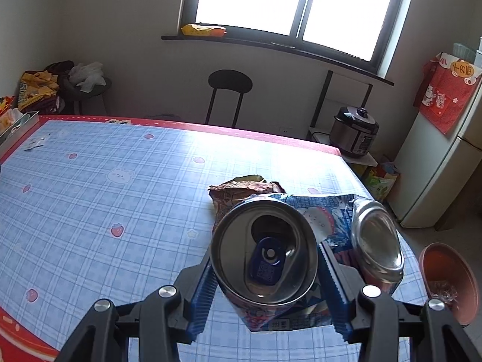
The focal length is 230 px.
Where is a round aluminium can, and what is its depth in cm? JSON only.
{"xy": [263, 244], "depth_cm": 10.1}
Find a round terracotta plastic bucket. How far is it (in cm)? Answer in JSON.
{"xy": [441, 263], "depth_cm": 51.8}
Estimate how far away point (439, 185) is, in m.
1.31
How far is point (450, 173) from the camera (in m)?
1.25
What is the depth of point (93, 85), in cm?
84.9
